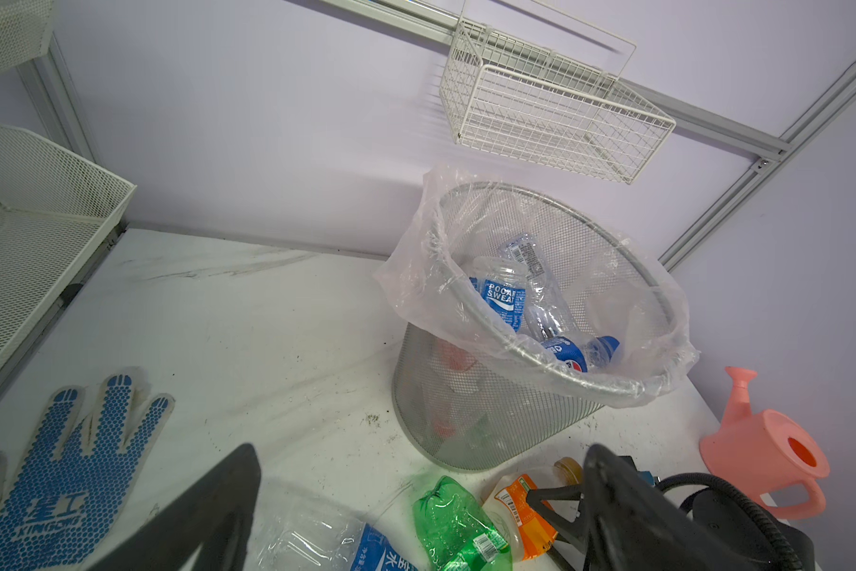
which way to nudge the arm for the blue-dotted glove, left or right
left
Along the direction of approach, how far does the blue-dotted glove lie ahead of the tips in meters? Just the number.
0.113
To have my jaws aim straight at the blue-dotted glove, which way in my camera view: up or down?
down
